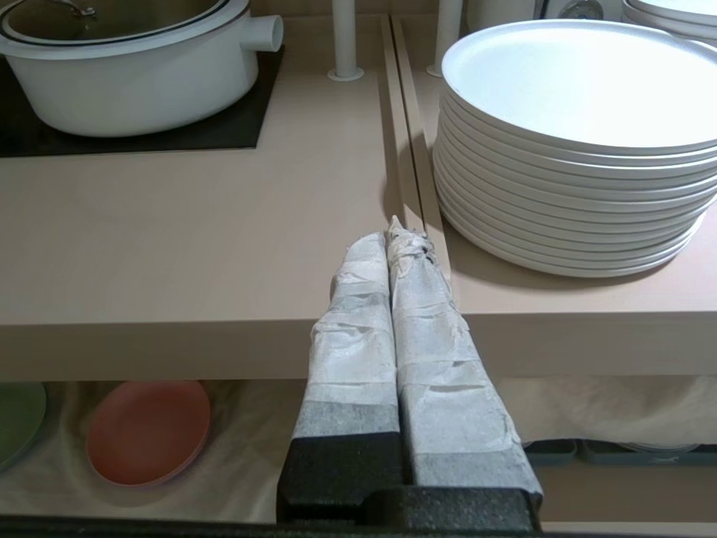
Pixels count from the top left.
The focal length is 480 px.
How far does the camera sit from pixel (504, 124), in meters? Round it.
0.33 meters
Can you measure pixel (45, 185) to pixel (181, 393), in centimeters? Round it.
40 centimeters
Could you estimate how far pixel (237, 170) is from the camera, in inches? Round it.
21 inches
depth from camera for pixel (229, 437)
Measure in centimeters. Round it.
74 centimeters
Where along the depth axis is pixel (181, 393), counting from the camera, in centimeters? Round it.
78 centimeters
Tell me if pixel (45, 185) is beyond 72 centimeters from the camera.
no
